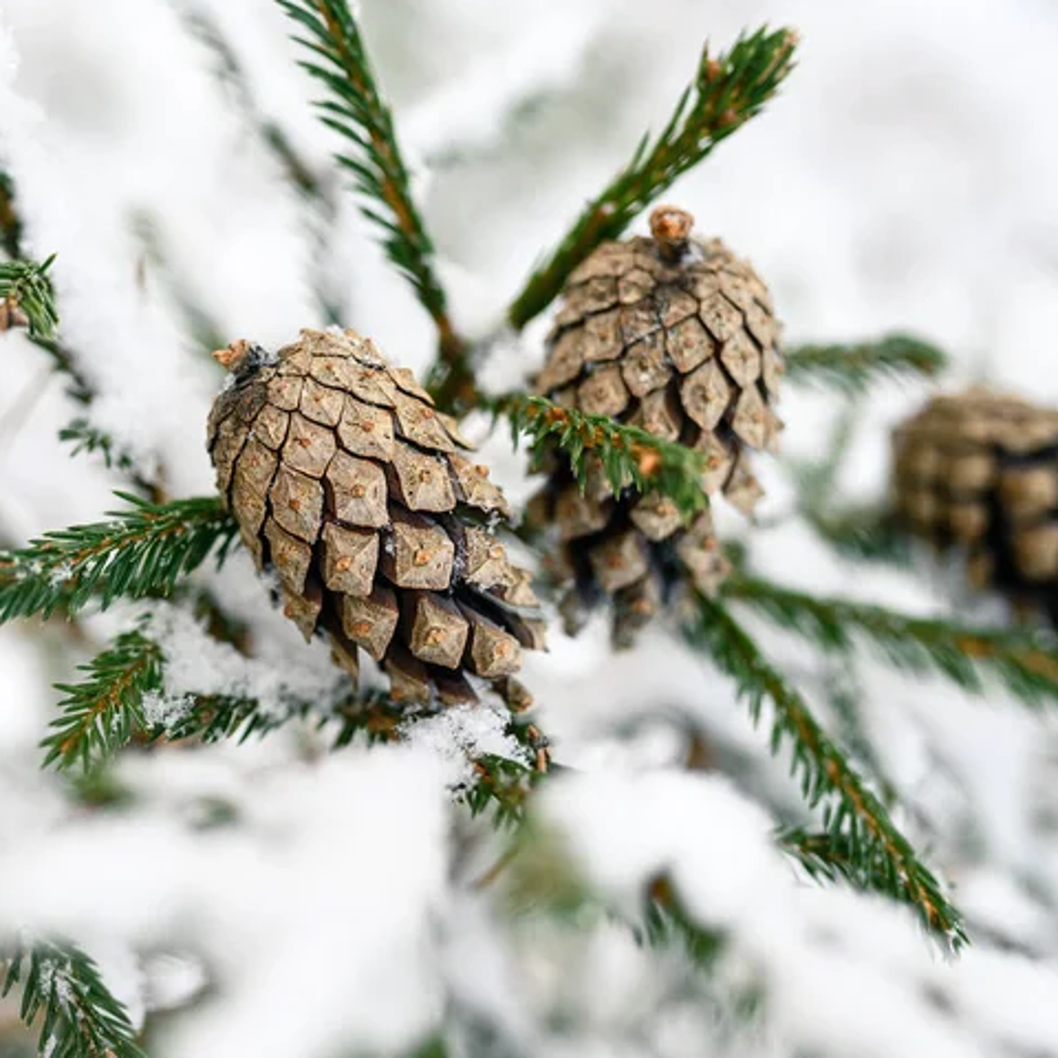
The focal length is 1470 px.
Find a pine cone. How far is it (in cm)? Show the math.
Position in the image: (664, 384)
Edges: (620, 644), (691, 217)
Size in pixels = sqrt((691 - 620)^2 + (644 - 217)^2) = 433 px
Actual size: about 4.7 cm
Distance = focal length * actual size / size in pixels = 1470 * 4.7 / 433 = 16.0 cm
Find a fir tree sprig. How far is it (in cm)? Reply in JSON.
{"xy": [995, 660], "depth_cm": 19.4}
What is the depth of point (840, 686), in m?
0.21
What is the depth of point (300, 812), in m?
0.16
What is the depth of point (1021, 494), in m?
0.22
